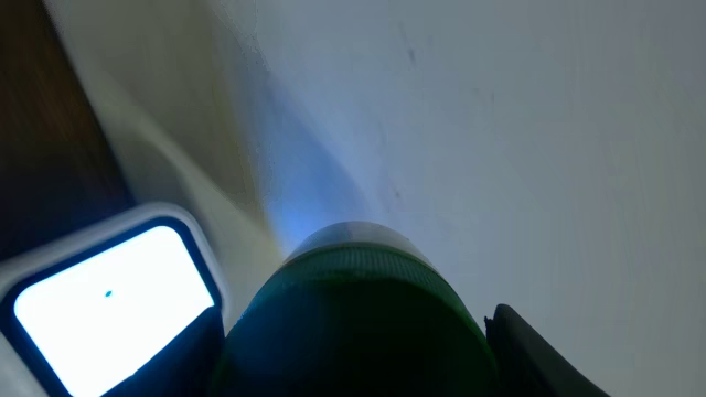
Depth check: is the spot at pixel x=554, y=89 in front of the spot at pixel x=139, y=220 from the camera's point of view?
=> yep
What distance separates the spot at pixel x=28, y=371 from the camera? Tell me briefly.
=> Around 15.1 cm.
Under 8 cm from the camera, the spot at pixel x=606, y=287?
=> nope
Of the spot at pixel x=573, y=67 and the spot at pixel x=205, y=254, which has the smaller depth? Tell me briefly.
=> The spot at pixel x=573, y=67 is the nearer one.
